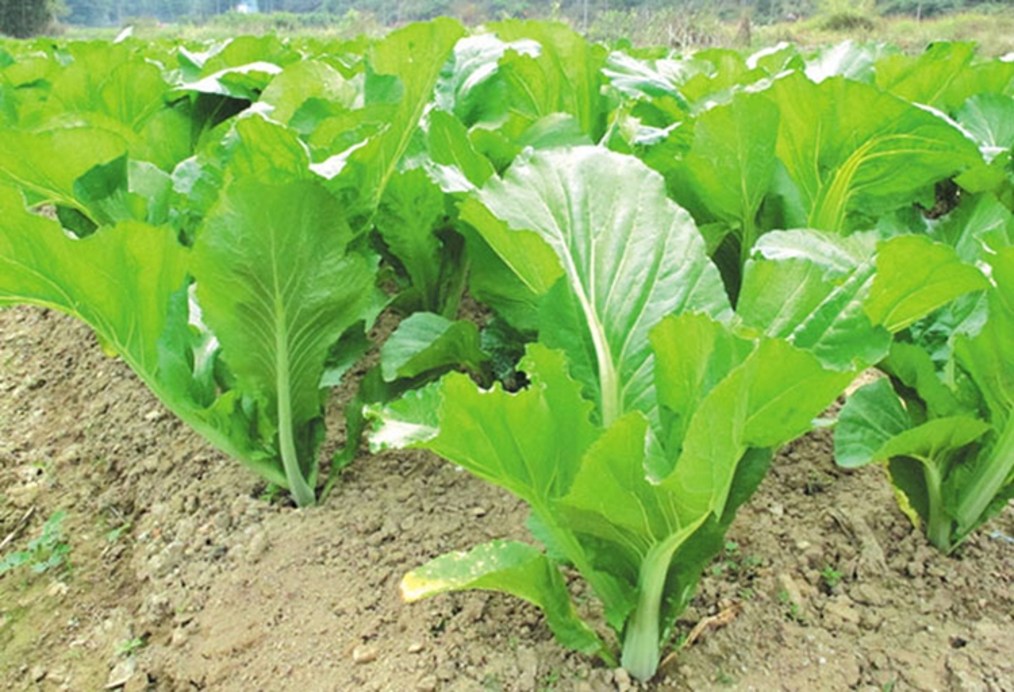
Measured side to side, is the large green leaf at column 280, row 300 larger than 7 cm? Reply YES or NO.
YES.
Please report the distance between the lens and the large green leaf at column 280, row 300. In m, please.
1.210 m.
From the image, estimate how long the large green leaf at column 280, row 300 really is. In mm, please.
306 mm.
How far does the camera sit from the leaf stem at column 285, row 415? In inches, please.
51.6 in.
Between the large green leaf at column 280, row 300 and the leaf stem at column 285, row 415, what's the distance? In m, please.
0.154 m.
